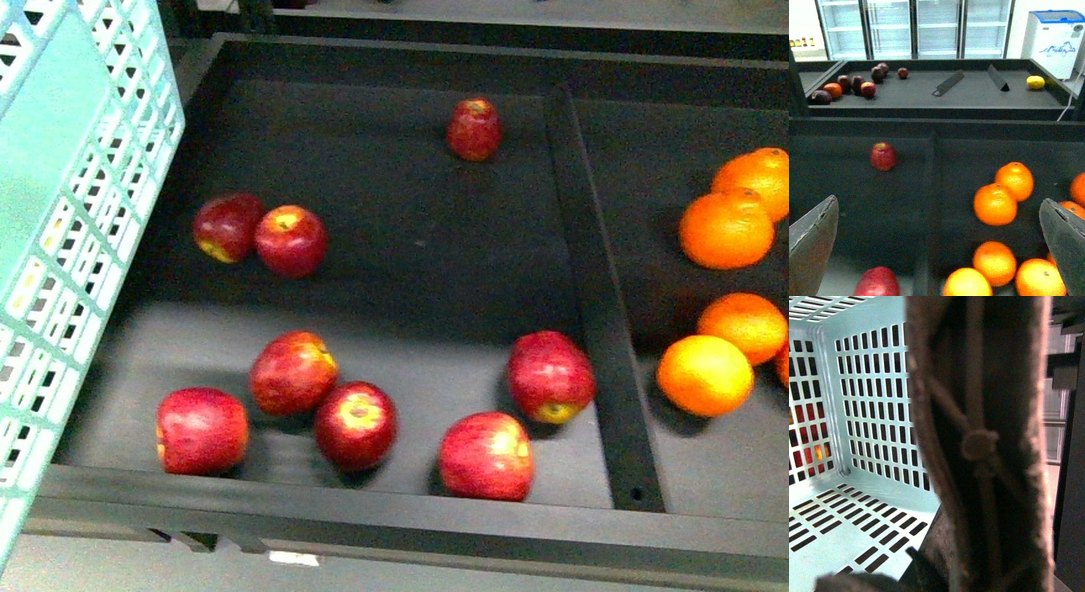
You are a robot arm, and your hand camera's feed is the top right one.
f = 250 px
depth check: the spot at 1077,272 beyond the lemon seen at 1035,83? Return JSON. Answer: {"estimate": false}
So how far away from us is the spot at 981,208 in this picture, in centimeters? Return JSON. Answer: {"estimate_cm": 55}
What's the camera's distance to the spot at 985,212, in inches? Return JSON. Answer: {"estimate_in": 21}
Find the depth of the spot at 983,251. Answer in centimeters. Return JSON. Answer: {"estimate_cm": 45}
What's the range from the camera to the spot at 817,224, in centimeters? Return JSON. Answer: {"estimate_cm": 8}
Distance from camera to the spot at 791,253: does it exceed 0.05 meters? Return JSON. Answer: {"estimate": true}
